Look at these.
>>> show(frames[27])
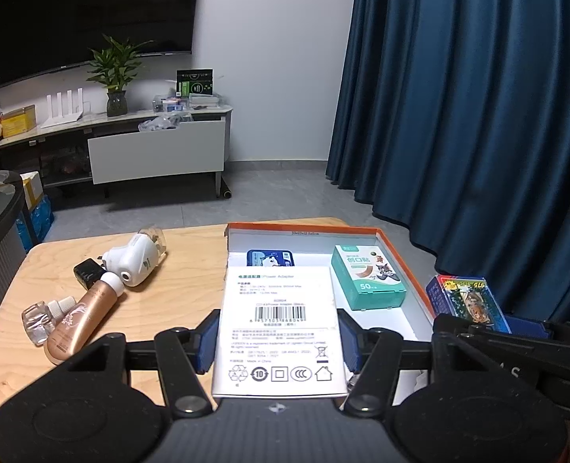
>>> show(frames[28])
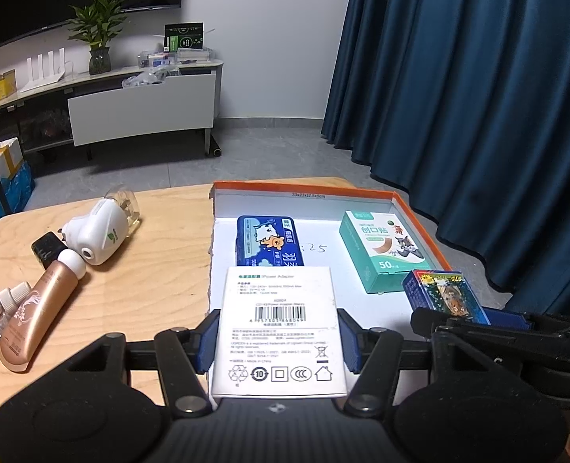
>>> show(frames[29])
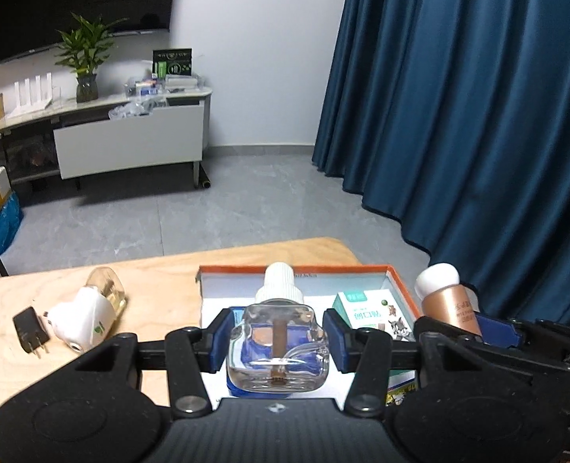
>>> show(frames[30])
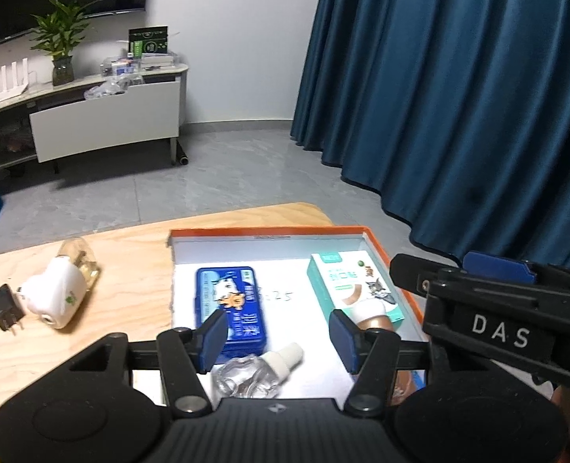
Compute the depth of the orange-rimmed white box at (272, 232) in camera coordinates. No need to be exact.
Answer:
About 32 centimetres.
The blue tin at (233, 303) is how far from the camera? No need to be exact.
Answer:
About 25 centimetres.
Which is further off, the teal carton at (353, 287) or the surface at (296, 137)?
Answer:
The surface at (296, 137).
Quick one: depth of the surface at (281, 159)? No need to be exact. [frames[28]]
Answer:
About 145 centimetres.
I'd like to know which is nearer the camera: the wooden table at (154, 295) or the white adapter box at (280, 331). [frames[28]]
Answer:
The white adapter box.
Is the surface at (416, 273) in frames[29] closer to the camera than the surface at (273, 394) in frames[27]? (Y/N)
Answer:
N.
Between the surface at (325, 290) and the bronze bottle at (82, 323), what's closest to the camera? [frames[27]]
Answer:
The surface at (325, 290).
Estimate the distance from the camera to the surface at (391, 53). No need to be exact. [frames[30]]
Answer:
About 104 centimetres.
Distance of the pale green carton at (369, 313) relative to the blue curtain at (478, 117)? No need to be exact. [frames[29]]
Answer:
About 96 centimetres.
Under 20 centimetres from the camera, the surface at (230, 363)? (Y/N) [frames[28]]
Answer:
Y.
